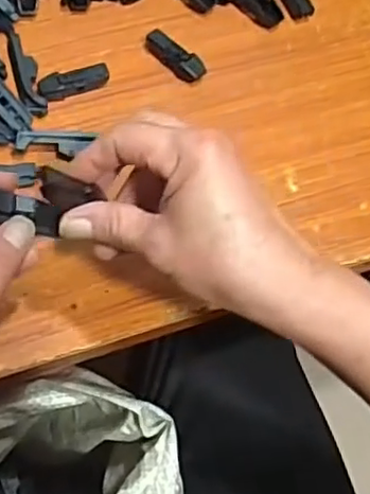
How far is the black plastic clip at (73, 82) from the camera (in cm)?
49.4
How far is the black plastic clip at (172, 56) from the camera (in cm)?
50.9
